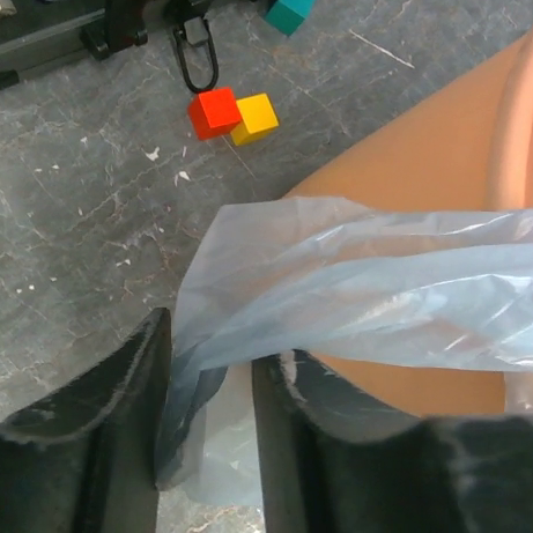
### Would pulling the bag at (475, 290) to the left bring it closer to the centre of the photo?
yes

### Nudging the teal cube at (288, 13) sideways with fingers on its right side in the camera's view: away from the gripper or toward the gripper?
toward the gripper

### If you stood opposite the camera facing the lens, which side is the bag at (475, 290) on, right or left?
left

